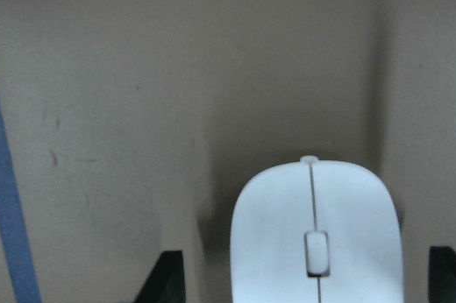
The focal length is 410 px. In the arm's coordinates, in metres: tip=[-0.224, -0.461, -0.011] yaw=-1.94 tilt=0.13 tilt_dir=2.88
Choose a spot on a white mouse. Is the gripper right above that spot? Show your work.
White mouse: pixel (316, 243)
Spot straight below the gripper: (303, 257)
Error right in the picture ≈ 0.002 m
Error up in the picture ≈ 0.022 m
Picture right, in the arm's axes = (cos(yaw), sin(yaw)) = (cos(-1.94), sin(-1.94)) = (-0.361, -0.933)
Picture up, in the arm's axes = (-sin(yaw), cos(yaw)) = (0.933, -0.361)
Move = error right × picture right + error up × picture up = 0.002 × (-0.361, -0.933) + 0.022 × (0.933, -0.361) = (0.020, -0.010) m
Goal = tip + move = (-0.224, -0.461) + (0.020, -0.010) = (-0.204, -0.471) m
Distance to move = √(0.020² + (-0.010)²) = 0.022 m
Lined up (within 0.02 m)? 0.022 ≥ 0.02, so no
